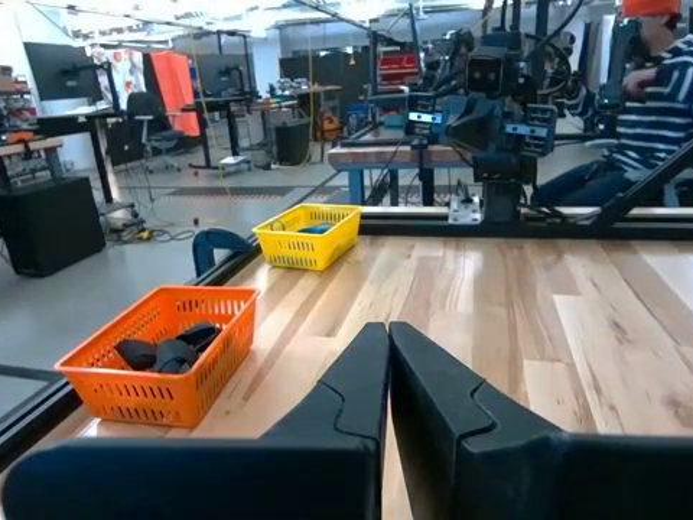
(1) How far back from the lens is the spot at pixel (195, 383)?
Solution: 340mm.
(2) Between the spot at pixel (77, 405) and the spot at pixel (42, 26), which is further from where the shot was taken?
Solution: The spot at pixel (42, 26).
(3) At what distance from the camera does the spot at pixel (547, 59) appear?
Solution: 659mm.
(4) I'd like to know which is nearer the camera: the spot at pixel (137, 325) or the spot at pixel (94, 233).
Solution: The spot at pixel (137, 325).
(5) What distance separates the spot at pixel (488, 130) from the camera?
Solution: 552mm.
